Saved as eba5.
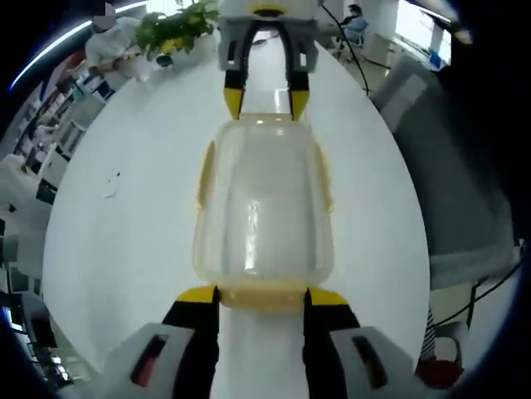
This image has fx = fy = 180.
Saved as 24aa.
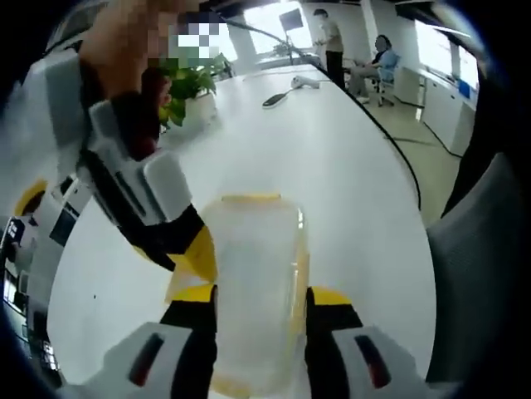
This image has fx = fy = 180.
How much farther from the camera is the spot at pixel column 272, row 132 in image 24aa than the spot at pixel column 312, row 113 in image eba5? 105mm
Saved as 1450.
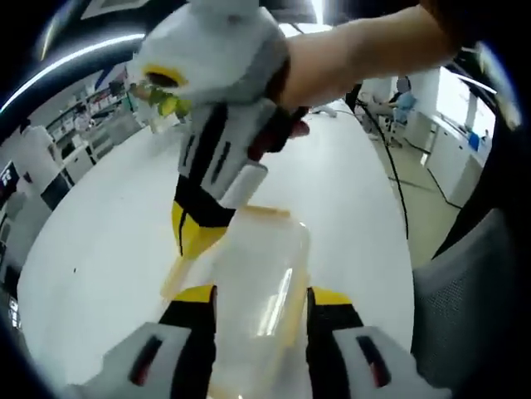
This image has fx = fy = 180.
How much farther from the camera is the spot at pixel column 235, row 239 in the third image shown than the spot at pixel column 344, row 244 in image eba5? 46mm
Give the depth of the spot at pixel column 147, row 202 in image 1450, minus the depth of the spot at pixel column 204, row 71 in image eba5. -129mm
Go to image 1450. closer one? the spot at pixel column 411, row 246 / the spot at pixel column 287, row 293 the spot at pixel column 287, row 293
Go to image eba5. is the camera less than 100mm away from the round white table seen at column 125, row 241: no
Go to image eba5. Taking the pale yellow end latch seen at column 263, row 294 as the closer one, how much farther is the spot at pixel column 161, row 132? 218mm
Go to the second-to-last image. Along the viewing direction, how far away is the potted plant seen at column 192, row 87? 410mm
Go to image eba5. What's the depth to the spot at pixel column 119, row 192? 273mm
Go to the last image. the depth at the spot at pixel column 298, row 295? 184mm
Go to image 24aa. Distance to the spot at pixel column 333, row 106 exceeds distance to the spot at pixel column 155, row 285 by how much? 222mm
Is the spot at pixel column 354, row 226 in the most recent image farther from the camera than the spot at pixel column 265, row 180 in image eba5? yes
